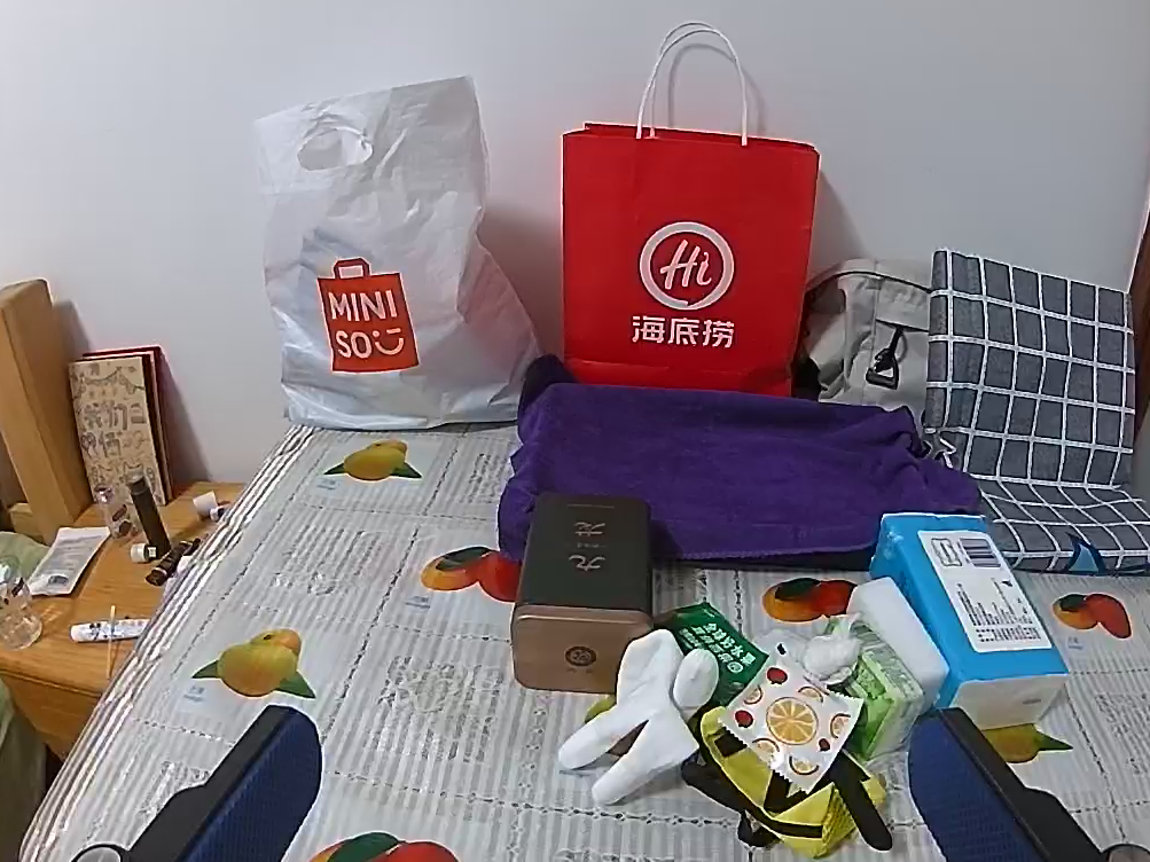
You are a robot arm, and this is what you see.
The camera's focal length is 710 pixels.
**Question:** Using a heat-style depth colormap where near is light and far is dark, would the nightstand located at 78,623 or the blue tissue pack located at 965,623 be the darker patch? Answer the blue tissue pack located at 965,623 or the nightstand located at 78,623.
**Answer:** the nightstand

**Question:** Suppose the right side of the image were blacked out. Would the blue tissue pack located at 965,623 be hidden?
**Answer:** yes

**Question:** The grey bag located at 869,334 would fall on which page of a book spread, left or right, if the image is printed as-is?
**Answer:** right

